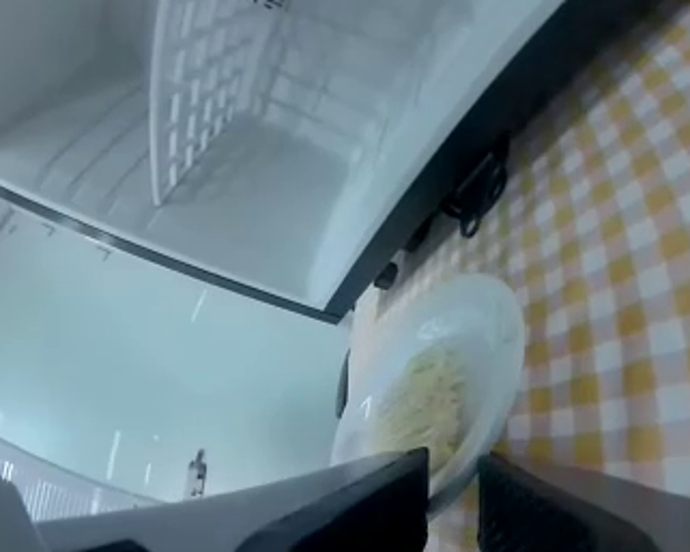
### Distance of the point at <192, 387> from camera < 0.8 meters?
No.

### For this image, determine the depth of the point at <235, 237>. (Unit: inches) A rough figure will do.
Somewhere near 12 inches.

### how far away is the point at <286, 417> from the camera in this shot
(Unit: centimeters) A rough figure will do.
137 centimeters.

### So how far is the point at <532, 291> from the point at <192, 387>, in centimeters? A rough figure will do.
It comes to 147 centimeters.

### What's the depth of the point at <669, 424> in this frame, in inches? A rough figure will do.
It's roughly 2 inches from the lens.

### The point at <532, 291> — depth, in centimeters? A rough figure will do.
It's about 12 centimeters away.

